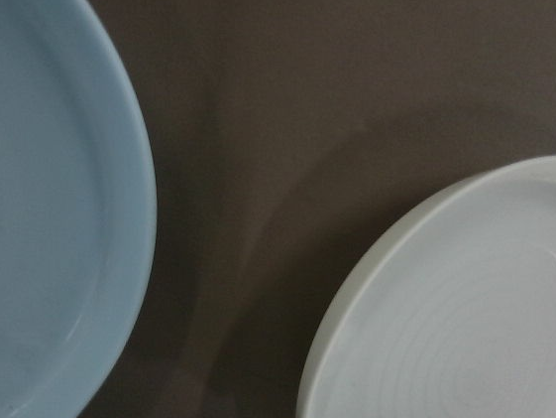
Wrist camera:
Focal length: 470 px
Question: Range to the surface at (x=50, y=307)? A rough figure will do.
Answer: about 14 cm

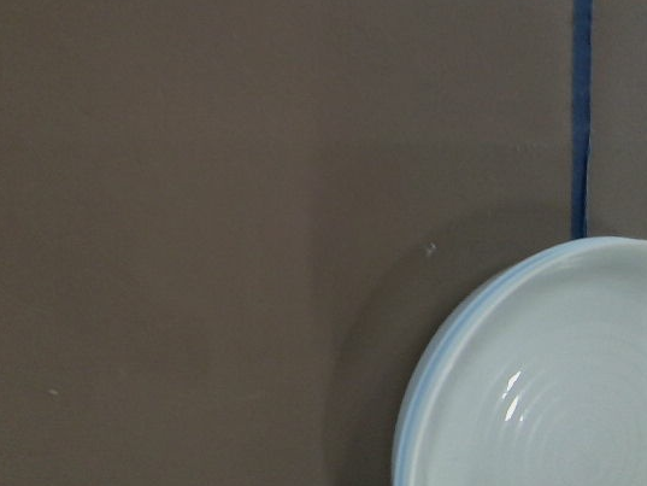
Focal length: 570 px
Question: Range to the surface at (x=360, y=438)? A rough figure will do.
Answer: about 25 cm

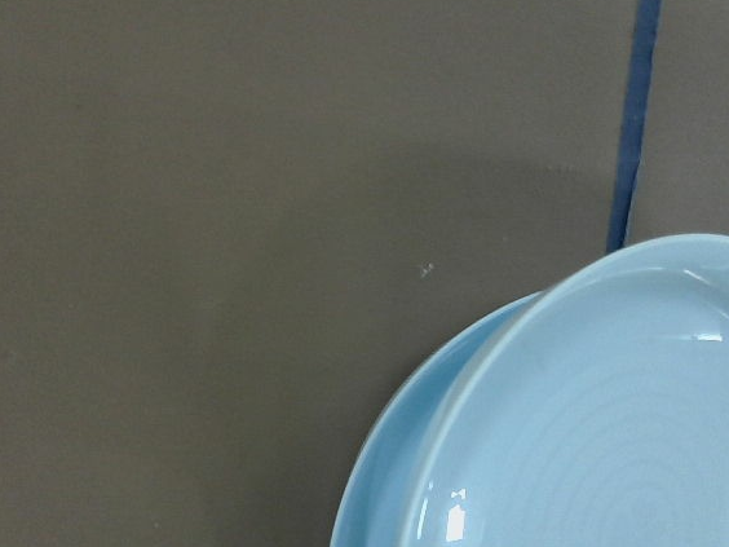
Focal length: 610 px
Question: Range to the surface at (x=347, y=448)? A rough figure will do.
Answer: about 19 cm

